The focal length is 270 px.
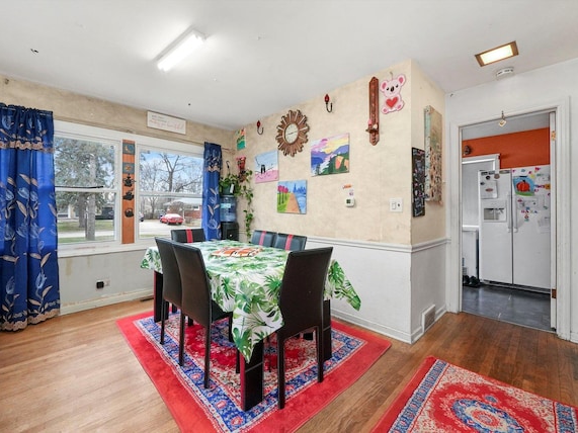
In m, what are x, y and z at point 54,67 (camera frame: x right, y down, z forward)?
(-2.20, -1.40, 2.52)

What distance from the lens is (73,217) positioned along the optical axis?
10.4ft

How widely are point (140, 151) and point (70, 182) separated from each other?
87cm

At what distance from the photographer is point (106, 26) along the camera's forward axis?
1.97 m

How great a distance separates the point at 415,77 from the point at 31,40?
126 inches

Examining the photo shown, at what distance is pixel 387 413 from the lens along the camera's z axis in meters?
1.53

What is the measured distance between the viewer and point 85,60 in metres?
2.40

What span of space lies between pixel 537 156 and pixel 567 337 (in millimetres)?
2896

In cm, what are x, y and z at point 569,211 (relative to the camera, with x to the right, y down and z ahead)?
(250, -4, 239)

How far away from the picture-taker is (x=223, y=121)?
413 cm

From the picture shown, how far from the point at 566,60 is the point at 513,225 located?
2.31 meters

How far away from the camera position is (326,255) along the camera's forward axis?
5.65ft

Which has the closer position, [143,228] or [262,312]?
[262,312]

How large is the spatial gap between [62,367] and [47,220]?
1643 millimetres

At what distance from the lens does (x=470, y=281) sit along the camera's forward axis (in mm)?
4186

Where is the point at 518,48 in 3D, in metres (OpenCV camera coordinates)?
(1.88, -1.38, 2.19)

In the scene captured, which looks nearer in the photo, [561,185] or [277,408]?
[277,408]

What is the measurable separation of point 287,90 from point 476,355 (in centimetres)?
310

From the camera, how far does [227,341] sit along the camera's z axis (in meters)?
2.33

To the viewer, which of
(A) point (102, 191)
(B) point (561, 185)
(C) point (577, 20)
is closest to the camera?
(C) point (577, 20)

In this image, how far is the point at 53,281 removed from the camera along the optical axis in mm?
2860

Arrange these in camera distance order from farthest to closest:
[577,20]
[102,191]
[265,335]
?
[102,191] > [577,20] > [265,335]

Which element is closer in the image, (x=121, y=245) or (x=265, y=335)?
(x=265, y=335)
